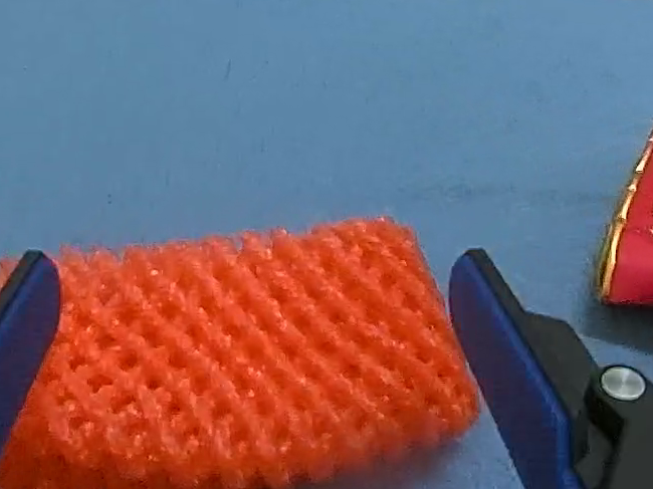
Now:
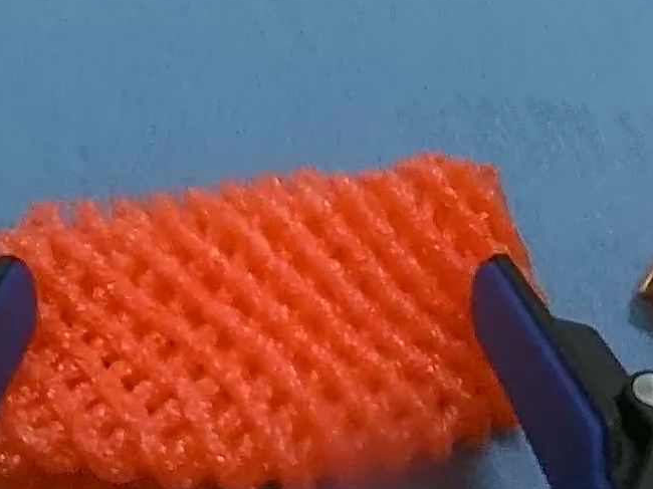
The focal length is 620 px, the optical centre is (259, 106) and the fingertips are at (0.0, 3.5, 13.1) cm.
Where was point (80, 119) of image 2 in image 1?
[63, 200]
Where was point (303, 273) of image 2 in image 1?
[246, 310]
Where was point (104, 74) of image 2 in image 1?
[85, 163]
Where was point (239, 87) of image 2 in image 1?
[198, 171]
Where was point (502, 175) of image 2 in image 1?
[419, 235]
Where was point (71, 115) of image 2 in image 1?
[55, 197]
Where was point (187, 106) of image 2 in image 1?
[153, 188]
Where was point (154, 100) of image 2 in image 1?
[126, 184]
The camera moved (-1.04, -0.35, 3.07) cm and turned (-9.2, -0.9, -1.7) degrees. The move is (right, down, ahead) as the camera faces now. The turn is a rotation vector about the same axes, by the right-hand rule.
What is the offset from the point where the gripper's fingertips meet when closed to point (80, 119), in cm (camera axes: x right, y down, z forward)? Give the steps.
In image 1: (63, 200)
Lens distortion: too large to triangulate
Estimated depth ≈ 18.5 cm
Right of the camera ≈ -5.5 cm
Down from the camera ≈ 0.4 cm
From the fingertips = (right, down, depth) - fingertips = (-5.5, 0.4, 18.5) - (0.0, 3.5, 13.1) = (-5.5, -3.1, 5.4) cm
Between the fingers? no
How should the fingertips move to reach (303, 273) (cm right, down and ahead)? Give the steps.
In image 1: (246, 310)
Lens distortion: too large to triangulate
Estimated depth ≈ 11.9 cm
Right of the camera = (x - centre x) * depth / focal length = (303 - 259) * 11.9 / 620 = 0.8 cm
Down from the camera = (y - centre y) * depth / focal length = (273 - 106) * 11.9 / 620 = 3.2 cm
From the fingertips = (right, down, depth) - fingertips = (0.8, 3.2, 11.9) - (0.0, 3.5, 13.1) = (0.8, -0.3, -1.2) cm
Between the fingers? yes
